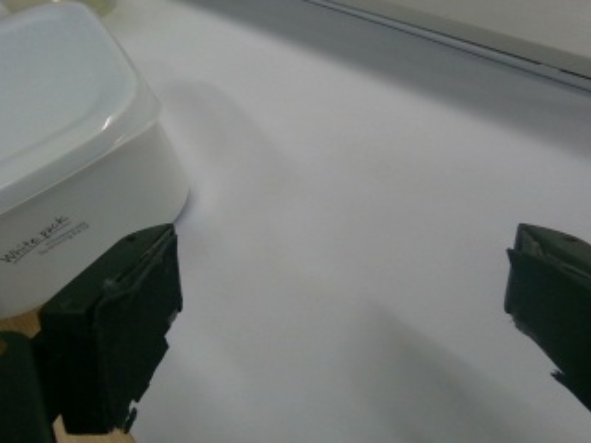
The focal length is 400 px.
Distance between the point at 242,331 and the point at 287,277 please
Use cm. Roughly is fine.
3cm
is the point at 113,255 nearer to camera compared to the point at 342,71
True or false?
true
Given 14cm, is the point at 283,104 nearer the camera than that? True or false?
false
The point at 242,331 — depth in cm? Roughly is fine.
15cm
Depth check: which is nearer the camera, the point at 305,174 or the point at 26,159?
the point at 26,159
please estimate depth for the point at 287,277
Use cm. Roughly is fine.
16cm
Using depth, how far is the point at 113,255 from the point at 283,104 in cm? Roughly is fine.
17cm
